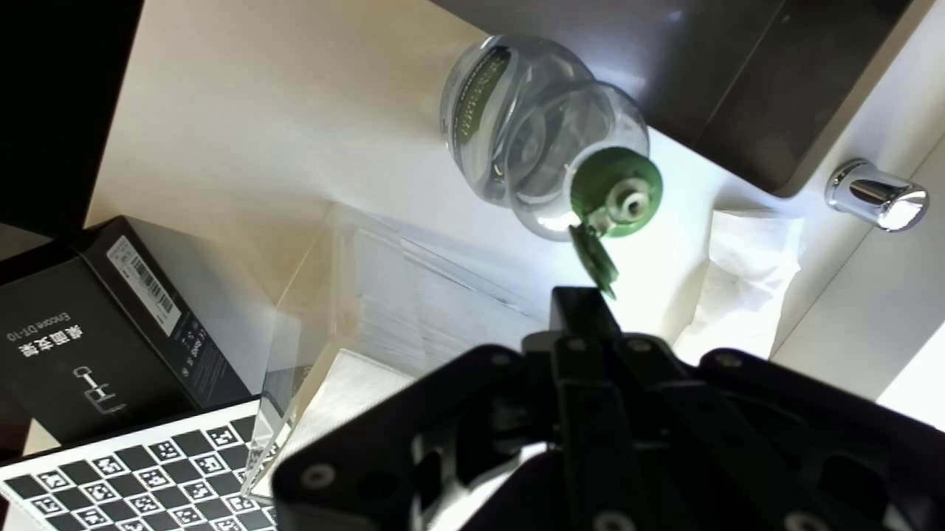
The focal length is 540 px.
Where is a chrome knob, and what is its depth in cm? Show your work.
Position in the image: (874, 196)
Edges: (866, 221), (887, 173)
Apparent span = sqrt((887 - 866)**2 + (221 - 173)**2) = 52 px
True span ~ 4.1 cm
Distance = focal length * true span / apparent span = 540 * 4.1 / 52 = 42.6 cm
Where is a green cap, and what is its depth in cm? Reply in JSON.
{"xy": [613, 185], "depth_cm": 17.6}
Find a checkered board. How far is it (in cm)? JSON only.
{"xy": [148, 473], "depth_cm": 34.8}
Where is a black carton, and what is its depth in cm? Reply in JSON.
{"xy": [111, 331], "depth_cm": 31.7}
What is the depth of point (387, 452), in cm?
9.0
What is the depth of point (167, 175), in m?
0.350
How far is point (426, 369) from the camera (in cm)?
26.5
